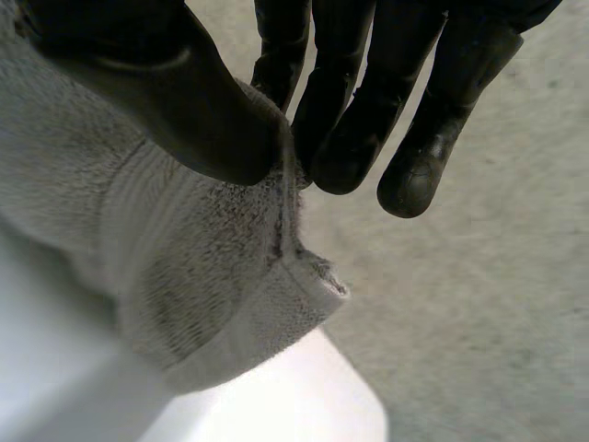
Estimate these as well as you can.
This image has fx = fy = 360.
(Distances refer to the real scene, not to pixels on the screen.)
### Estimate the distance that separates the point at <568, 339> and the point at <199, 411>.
~61.3 cm

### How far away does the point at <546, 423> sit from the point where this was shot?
~63.5 cm

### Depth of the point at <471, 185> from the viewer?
~63.3 cm

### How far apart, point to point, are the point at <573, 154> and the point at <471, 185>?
~15.8 cm

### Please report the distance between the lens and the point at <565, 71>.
~57.6 cm

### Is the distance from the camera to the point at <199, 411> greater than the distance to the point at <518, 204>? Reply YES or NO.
NO

